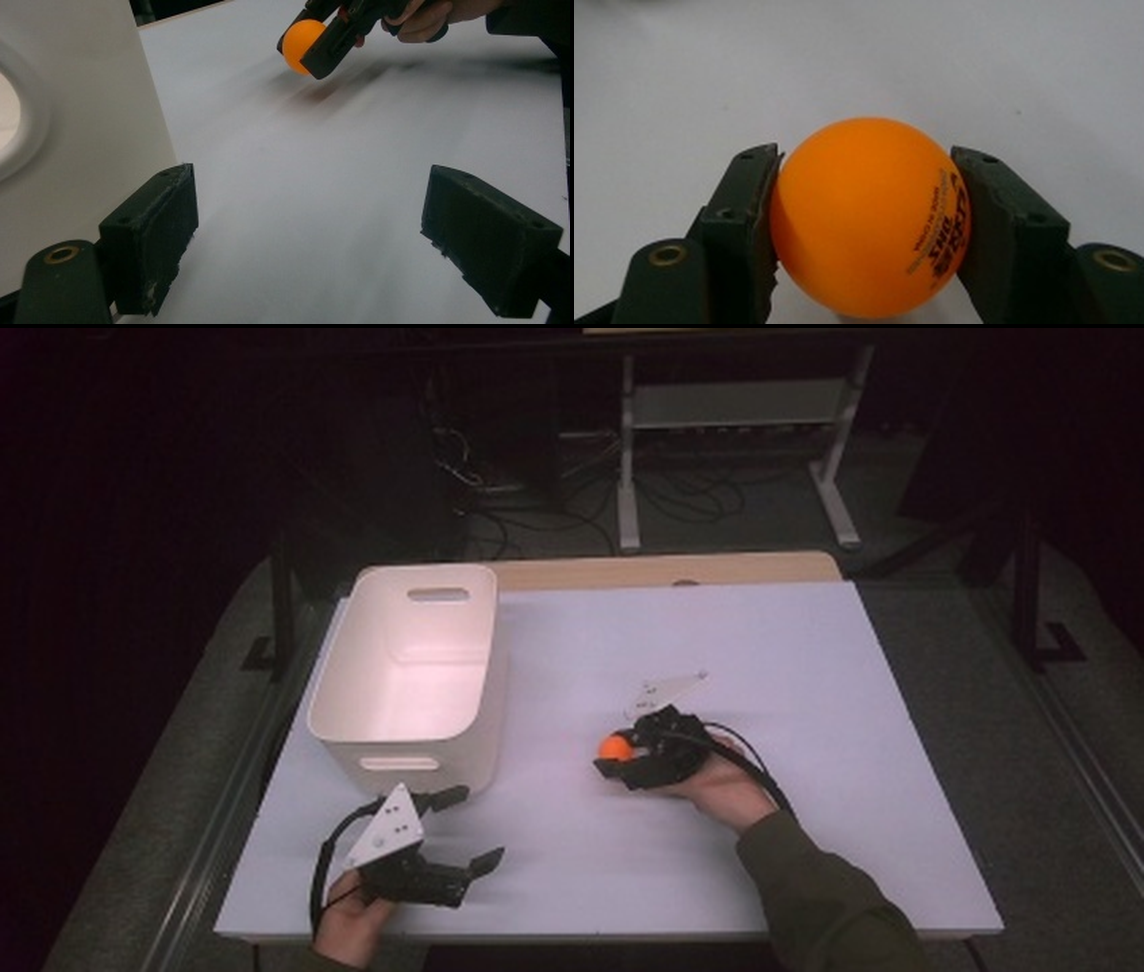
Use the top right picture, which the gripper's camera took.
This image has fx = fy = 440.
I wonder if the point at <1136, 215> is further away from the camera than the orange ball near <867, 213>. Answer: yes
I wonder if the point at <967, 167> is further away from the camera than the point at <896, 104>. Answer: no
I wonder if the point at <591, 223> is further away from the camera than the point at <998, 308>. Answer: yes
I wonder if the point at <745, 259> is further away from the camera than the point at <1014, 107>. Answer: no
